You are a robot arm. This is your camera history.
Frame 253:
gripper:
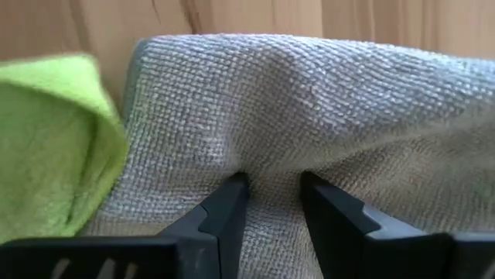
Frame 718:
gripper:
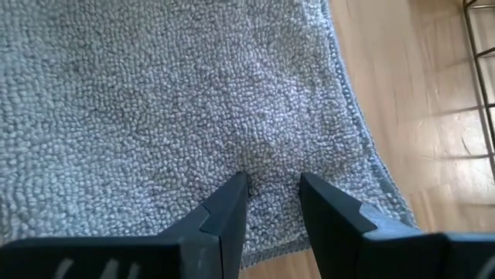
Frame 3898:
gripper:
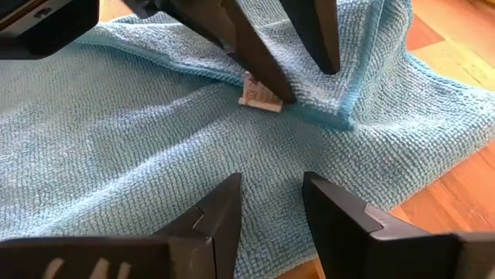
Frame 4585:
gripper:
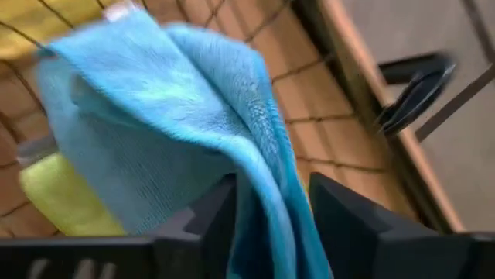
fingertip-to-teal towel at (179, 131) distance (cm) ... 4.6
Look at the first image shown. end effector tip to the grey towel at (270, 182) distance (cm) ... 0.6
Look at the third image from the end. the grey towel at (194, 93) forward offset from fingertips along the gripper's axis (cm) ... 1.1
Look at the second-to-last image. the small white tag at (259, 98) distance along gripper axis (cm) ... 3.3
